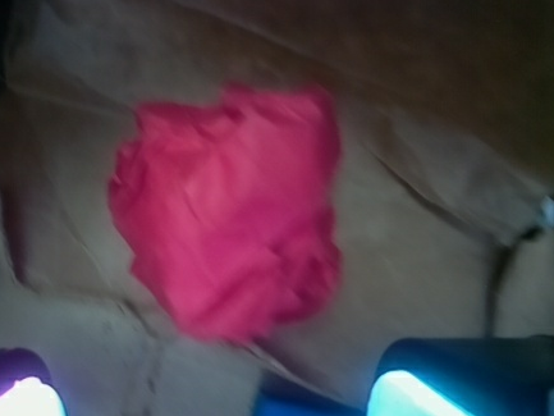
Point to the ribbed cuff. No ribbed cuff in view
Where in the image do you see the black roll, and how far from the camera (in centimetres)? Not found
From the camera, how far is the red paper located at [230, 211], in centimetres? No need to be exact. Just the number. 8
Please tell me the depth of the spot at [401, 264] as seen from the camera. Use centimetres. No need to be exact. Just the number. 12
